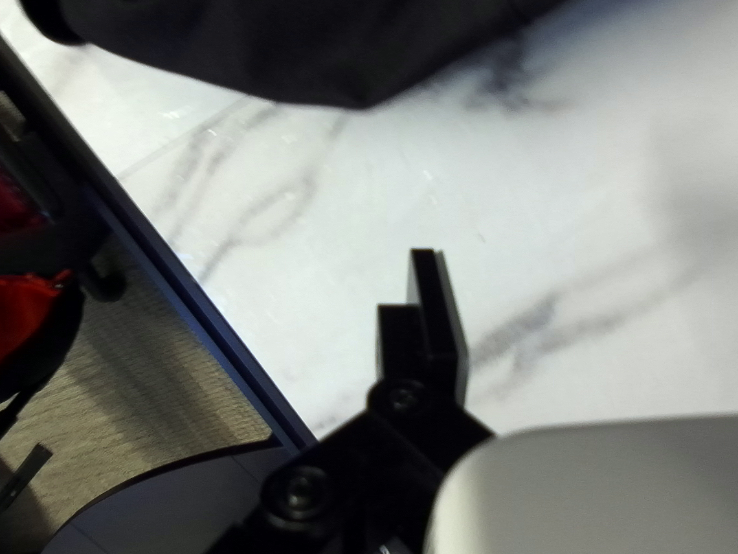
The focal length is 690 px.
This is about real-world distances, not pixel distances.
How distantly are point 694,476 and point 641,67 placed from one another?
0.575 feet

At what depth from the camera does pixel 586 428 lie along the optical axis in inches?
3.06

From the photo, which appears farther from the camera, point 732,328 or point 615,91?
point 732,328

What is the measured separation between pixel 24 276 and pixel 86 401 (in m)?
0.936

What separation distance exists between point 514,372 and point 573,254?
0.064 m

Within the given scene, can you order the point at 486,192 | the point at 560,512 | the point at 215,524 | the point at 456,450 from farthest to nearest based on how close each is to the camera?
the point at 215,524 > the point at 486,192 > the point at 456,450 > the point at 560,512

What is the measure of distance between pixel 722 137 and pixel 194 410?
4.882 feet

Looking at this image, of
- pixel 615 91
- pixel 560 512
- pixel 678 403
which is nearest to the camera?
pixel 560 512

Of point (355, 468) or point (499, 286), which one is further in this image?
point (499, 286)

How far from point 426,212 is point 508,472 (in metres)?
0.193

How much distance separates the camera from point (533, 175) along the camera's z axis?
244 millimetres

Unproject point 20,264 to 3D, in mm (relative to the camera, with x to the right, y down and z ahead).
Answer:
(-414, -15, 800)

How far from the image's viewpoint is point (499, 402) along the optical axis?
1.005ft

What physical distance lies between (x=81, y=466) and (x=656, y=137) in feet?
6.219

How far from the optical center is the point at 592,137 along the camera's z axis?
0.760ft

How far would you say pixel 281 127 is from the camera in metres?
0.254

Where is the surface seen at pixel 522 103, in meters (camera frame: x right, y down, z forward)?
(0.051, -0.058, 0.230)

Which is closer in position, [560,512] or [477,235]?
[560,512]

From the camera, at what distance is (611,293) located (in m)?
0.264

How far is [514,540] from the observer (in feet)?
0.218

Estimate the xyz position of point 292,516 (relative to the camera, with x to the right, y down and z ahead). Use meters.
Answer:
(-0.010, 0.031, 0.089)

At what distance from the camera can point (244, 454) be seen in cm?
68.3

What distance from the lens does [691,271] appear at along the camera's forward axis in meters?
0.252
